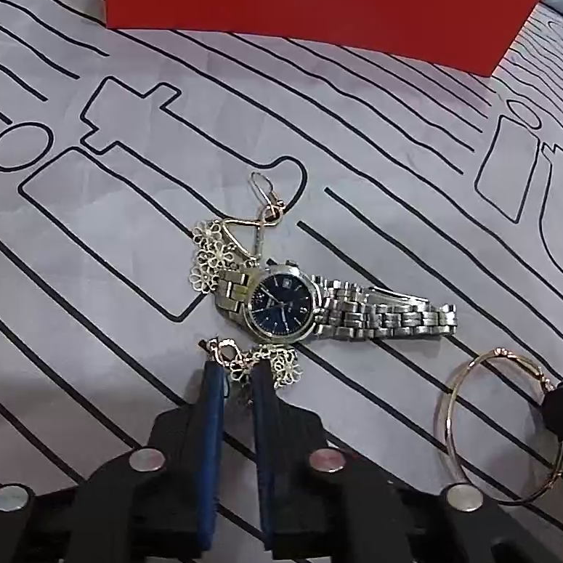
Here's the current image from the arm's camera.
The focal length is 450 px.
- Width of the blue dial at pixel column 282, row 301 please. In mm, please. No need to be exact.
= 19
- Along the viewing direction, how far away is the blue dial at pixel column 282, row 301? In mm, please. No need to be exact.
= 134
